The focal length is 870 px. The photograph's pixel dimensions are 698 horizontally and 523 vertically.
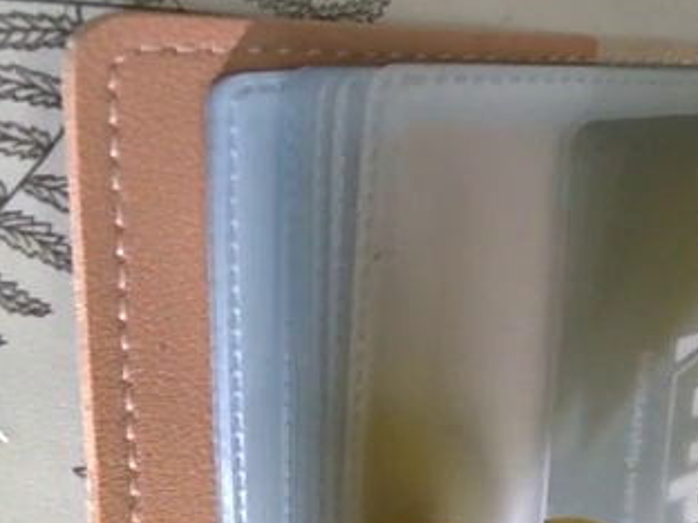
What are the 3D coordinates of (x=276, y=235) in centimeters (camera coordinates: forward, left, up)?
(8.3, 0.6, 0.2)

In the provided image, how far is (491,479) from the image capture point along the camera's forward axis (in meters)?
0.10

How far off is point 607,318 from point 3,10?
0.07 meters

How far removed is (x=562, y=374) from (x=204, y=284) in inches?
1.60

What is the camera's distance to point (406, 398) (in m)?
0.09

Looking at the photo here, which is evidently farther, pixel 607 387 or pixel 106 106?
pixel 607 387

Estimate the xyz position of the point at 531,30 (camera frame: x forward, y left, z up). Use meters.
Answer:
(0.100, -0.021, 0.027)

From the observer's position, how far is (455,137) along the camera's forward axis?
84 mm

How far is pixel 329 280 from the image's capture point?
0.272 ft

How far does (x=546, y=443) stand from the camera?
0.10 metres

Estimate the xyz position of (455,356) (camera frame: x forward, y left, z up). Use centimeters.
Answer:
(8.9, -1.1, -1.0)

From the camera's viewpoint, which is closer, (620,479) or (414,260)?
(414,260)

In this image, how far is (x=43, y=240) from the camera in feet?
0.28

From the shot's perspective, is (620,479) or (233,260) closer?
(233,260)

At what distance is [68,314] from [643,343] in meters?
0.06

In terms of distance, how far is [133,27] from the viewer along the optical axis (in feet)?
0.26

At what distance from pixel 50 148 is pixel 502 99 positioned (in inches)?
1.66

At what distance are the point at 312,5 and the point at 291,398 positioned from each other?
39 mm

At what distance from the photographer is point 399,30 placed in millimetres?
93

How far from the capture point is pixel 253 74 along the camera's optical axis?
81mm
